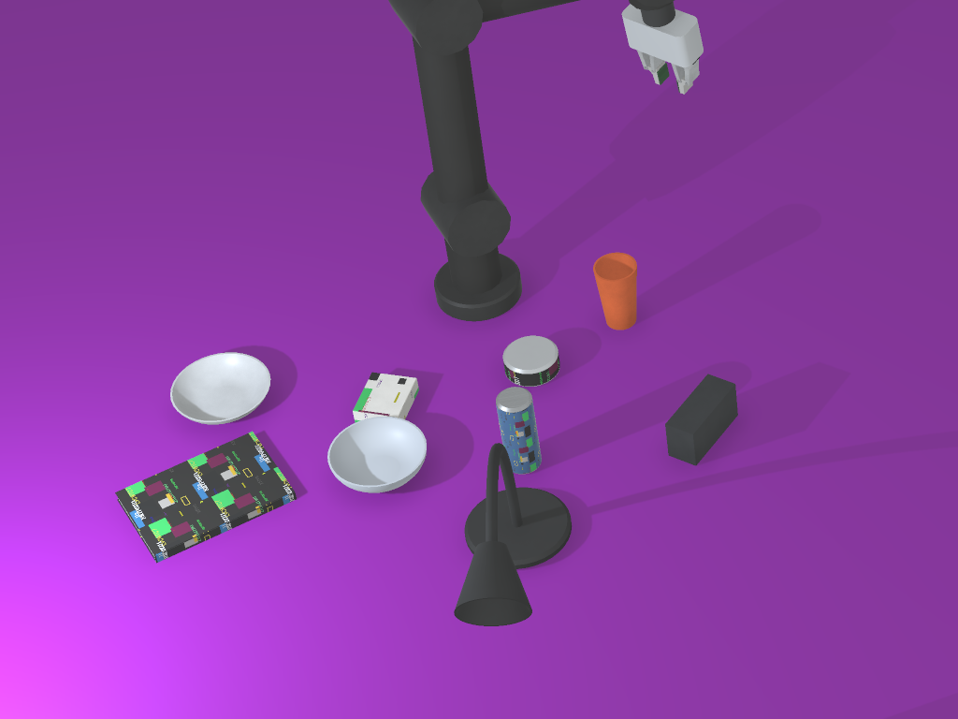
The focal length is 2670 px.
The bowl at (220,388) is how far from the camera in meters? 4.13
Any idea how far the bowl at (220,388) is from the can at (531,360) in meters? 0.49
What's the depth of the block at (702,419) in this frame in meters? 3.86
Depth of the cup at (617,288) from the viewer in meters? 4.06
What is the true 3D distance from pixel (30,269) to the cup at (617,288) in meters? 1.02
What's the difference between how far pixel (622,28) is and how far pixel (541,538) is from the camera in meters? 0.92
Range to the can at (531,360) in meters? 4.04
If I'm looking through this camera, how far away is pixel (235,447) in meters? 4.01
